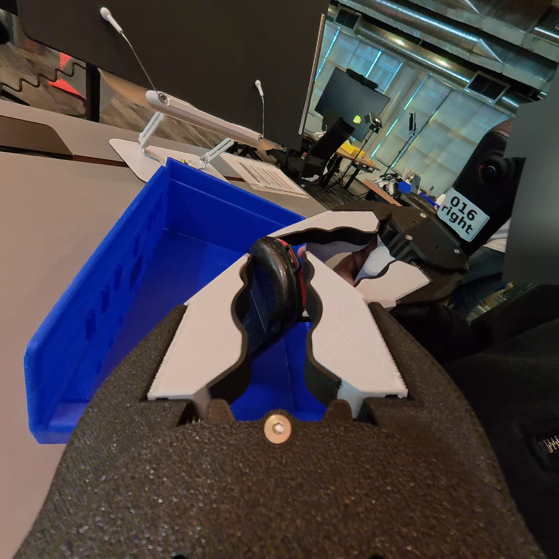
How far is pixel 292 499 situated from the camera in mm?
42

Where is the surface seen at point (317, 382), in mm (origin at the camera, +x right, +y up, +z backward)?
(12, -32, -73)

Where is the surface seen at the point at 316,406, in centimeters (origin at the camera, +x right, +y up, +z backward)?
(3.6, -12.2, -22.4)

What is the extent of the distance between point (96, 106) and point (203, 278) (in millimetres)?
1996

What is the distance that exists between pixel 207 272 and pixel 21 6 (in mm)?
329

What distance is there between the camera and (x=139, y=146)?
47.1 cm

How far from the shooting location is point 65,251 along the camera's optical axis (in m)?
0.255

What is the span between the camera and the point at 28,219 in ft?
0.852

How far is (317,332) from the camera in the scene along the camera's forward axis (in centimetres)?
8.1

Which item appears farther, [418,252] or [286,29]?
[286,29]

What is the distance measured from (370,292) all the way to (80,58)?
1.392ft

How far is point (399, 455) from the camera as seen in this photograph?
48 millimetres

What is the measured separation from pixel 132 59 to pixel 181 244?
0.249 m

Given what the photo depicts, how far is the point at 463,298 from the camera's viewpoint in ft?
4.603

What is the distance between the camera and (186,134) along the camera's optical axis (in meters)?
2.885

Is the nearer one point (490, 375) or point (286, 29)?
point (490, 375)

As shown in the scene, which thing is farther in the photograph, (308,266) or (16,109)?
(16,109)

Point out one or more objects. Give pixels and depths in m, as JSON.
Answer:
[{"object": "bin", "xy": [106, 287], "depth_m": 0.169}, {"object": "grey table", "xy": [45, 242], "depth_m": 0.251}, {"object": "printed sheet", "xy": [266, 178], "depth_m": 0.780}, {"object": "white folding stand", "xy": [199, 121], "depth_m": 0.388}]
